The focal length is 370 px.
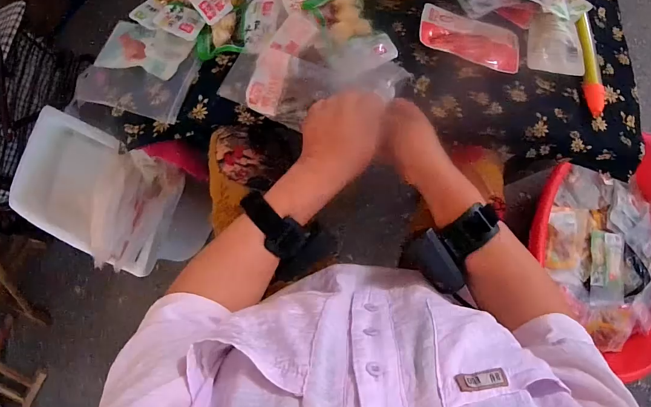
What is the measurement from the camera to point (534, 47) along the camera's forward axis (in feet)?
1.39

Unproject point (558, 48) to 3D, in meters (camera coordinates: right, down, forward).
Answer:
(0.315, -0.220, 0.407)

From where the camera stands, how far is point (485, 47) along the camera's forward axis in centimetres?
43.2

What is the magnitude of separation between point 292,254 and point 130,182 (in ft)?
1.25

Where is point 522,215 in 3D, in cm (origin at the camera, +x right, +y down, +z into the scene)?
(49.8, 3.0, 84.8)

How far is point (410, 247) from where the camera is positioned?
14.18 inches

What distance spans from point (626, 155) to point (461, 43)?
0.967ft

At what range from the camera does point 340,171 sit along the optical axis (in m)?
0.35

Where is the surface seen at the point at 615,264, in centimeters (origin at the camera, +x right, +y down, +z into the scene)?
(73.3, 15.8, 72.5)

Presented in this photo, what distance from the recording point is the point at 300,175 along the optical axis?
1.135 ft

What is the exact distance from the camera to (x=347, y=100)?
1.182 feet

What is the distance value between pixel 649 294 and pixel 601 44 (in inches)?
29.58

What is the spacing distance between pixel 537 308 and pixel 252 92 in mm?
397

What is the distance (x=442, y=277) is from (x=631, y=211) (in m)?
0.82

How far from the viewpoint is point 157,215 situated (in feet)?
2.04

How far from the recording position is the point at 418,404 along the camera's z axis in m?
0.19

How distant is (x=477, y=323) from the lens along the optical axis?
26.1 cm
